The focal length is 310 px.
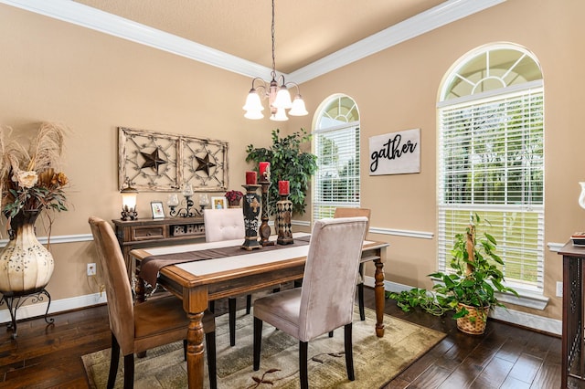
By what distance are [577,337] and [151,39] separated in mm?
4715

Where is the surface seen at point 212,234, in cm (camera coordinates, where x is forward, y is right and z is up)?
(270, -71, -35)

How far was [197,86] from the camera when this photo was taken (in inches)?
156

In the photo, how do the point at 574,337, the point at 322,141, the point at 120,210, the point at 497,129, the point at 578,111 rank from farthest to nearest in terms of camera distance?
the point at 322,141 > the point at 120,210 > the point at 497,129 > the point at 578,111 > the point at 574,337

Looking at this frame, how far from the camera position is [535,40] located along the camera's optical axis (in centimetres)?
259

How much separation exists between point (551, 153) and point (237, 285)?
2.70 m

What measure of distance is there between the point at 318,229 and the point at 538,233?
2188 mm

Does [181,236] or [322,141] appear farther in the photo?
[322,141]

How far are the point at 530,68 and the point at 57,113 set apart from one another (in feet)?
14.5

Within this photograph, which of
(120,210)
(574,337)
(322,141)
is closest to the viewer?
(574,337)

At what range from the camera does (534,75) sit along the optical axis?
2650mm

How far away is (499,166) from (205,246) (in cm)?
272

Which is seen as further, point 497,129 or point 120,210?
point 120,210

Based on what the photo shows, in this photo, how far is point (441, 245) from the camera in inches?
126

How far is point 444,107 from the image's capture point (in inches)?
125

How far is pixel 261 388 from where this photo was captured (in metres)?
1.82

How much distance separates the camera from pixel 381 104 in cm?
368

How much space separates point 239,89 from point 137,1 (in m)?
1.65

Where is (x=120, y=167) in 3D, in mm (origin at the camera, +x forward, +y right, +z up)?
(3348, -1882, 295)

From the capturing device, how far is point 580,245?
6.15 ft

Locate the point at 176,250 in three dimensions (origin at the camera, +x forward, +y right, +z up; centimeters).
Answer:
(216, -82, -40)

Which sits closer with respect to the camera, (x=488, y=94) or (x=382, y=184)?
(x=488, y=94)

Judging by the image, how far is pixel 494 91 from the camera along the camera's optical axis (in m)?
2.83
